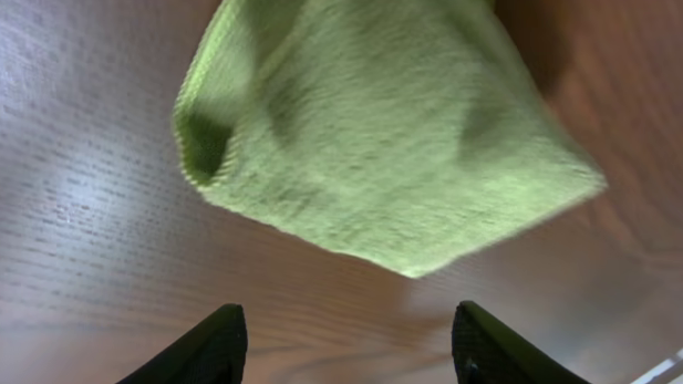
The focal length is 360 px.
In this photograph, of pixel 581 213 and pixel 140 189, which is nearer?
pixel 140 189

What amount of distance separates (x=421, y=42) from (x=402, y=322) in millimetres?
240

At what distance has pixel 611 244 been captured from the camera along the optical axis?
12.61 inches

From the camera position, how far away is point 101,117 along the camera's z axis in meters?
0.130

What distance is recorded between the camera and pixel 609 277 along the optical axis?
0.364m

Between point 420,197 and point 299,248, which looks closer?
point 420,197

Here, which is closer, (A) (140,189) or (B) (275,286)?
(A) (140,189)

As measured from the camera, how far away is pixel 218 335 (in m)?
0.078

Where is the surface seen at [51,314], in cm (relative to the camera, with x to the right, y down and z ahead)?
(-14.3, 6.1, 17.6)

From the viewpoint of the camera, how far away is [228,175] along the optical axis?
118 mm

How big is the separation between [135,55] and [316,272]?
146 mm

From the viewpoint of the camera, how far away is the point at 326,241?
159 millimetres

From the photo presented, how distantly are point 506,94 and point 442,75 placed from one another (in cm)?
2.2

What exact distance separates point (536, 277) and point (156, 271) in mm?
298

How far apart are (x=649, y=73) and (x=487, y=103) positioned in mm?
170

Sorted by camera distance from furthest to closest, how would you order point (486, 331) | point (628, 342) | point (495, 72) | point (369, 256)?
point (628, 342)
point (369, 256)
point (495, 72)
point (486, 331)

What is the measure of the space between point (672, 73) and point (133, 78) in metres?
0.284

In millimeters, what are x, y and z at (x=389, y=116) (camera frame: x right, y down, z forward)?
(15, -24, 113)

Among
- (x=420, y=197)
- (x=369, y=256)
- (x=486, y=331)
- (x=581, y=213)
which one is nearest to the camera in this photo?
(x=486, y=331)

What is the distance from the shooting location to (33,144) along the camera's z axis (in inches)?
5.05

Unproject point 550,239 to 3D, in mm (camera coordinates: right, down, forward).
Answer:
(166, 38, 282)

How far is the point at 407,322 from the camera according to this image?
0.290 meters

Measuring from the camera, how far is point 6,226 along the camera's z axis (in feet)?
0.468
